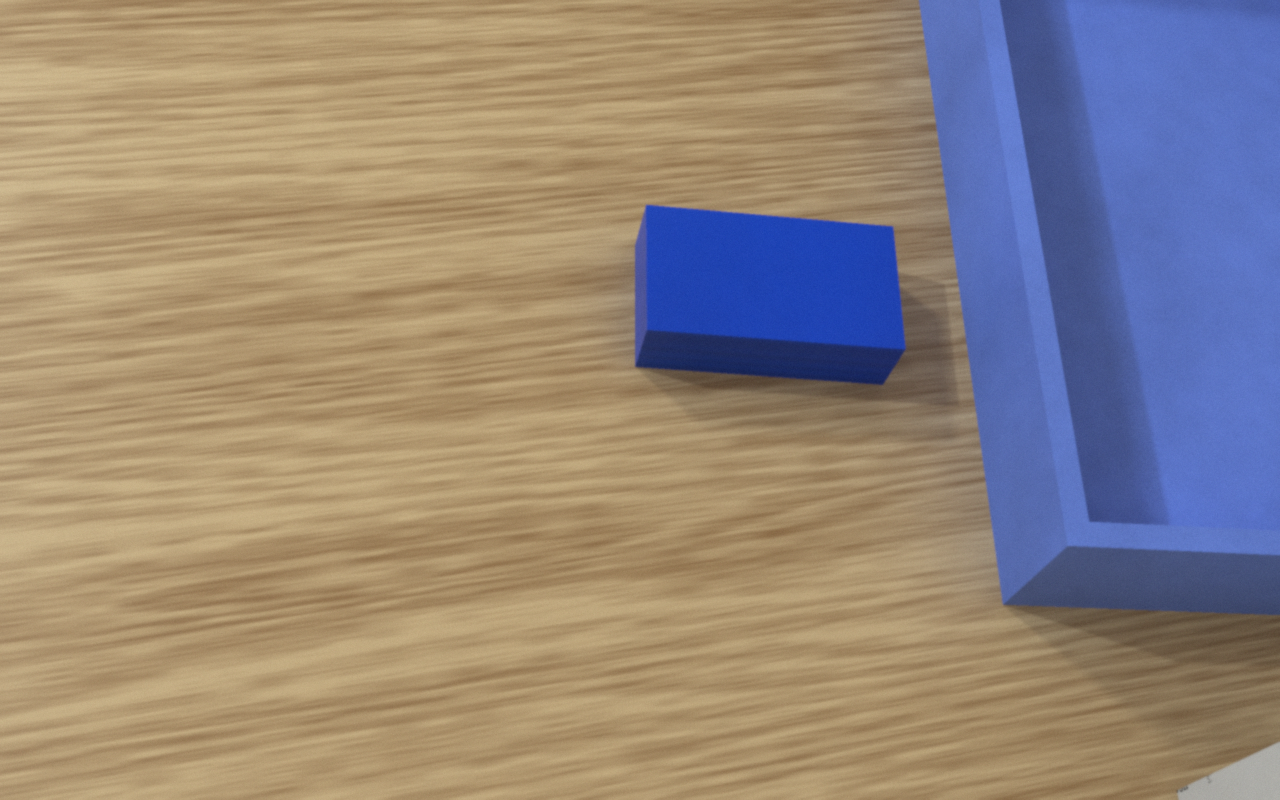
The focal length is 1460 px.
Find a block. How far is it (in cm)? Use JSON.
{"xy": [766, 296], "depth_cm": 41.4}
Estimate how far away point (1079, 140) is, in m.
0.484
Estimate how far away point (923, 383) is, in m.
0.434
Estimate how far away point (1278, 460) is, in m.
0.437
